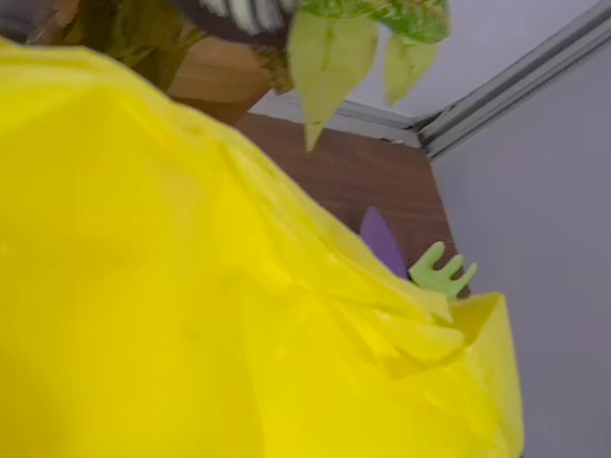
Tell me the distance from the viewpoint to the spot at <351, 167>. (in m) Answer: 0.685 meters
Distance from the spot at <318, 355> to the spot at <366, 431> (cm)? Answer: 2.2 centimeters
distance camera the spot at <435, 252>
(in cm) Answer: 68.2 centimeters
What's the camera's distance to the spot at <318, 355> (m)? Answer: 0.137 meters
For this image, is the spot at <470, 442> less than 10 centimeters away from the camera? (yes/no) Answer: No
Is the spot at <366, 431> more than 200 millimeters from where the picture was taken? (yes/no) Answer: No
